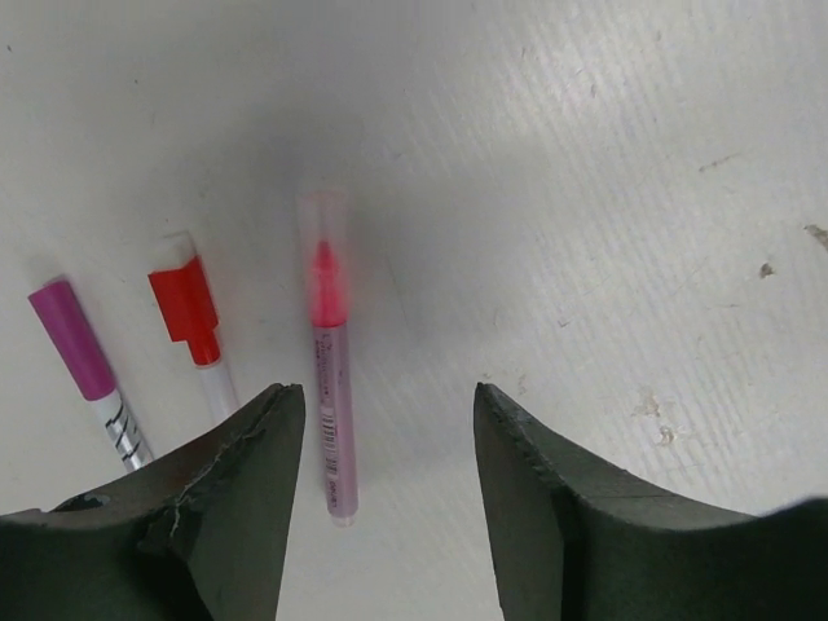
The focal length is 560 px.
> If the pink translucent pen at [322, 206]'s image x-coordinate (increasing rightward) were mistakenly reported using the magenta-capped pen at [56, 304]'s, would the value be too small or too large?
too small
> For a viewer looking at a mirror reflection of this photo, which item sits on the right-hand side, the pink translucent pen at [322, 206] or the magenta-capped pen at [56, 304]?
the magenta-capped pen
